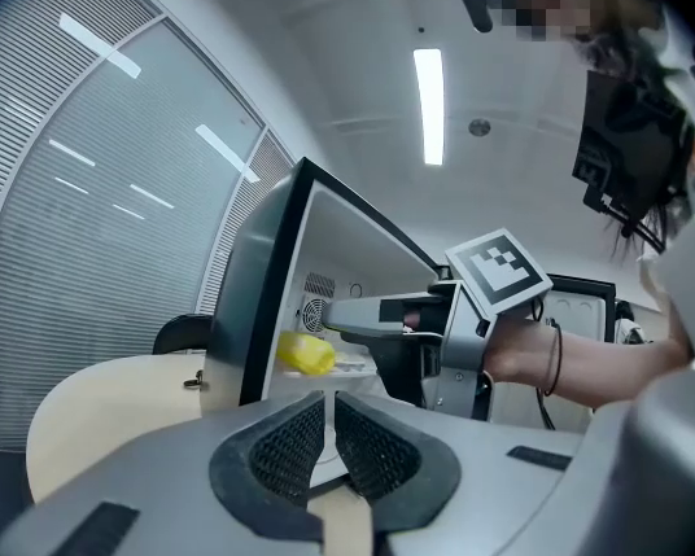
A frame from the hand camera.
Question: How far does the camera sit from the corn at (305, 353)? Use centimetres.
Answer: 23.4

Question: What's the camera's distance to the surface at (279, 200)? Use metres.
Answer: 0.218

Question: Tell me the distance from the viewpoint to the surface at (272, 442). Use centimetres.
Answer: 5.7

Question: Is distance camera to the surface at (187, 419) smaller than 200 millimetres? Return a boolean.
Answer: False

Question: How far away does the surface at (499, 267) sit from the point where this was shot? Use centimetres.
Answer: 13.2

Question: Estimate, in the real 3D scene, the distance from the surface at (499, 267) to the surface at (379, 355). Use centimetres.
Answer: 14.6

